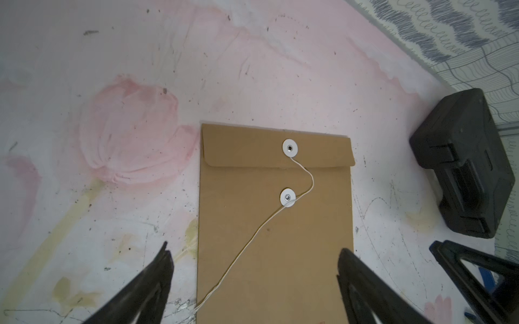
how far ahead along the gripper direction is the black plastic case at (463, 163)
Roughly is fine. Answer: It's 22 centimetres.
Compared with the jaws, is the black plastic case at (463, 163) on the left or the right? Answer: The black plastic case at (463, 163)? right.
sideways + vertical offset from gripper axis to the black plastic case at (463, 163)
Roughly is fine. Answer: The gripper should go 37 centimetres right and 7 centimetres down.
